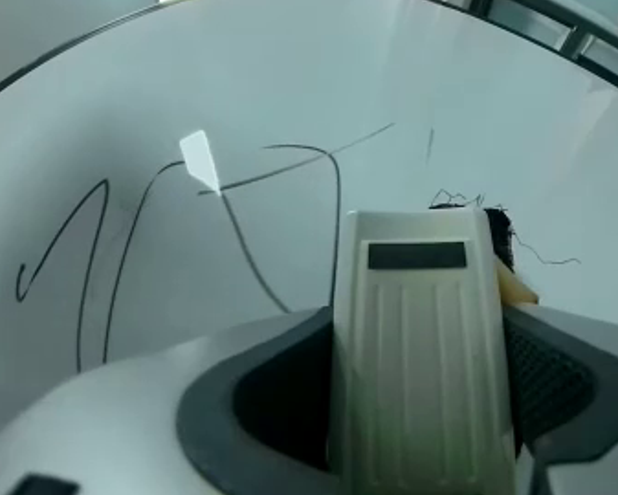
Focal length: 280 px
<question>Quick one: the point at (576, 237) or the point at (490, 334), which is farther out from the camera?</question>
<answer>point at (576, 237)</answer>
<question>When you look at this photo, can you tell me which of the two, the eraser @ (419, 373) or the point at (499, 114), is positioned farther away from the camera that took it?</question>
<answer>point at (499, 114)</answer>
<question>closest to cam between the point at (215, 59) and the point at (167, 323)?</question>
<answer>point at (167, 323)</answer>
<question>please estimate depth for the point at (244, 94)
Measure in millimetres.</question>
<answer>186</answer>
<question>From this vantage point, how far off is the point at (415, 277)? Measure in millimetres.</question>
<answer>78</answer>
